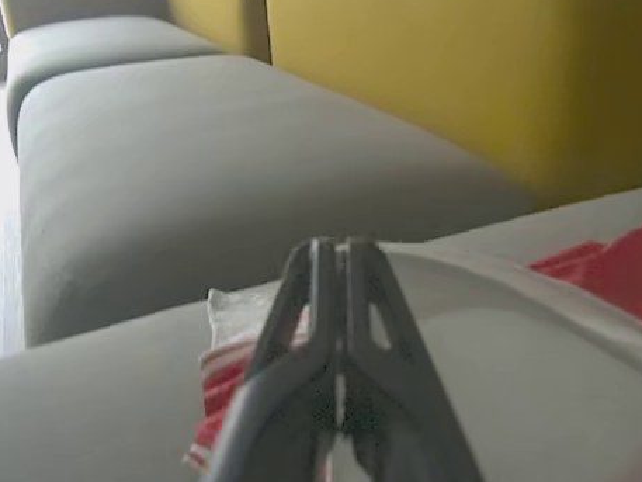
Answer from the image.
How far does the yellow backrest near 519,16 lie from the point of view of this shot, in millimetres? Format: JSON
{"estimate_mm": 816}
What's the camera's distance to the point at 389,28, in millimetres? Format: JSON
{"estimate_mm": 1112}
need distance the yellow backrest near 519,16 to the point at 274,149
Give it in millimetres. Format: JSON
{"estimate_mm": 347}
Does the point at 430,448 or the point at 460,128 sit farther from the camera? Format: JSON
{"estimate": "point at 460,128"}
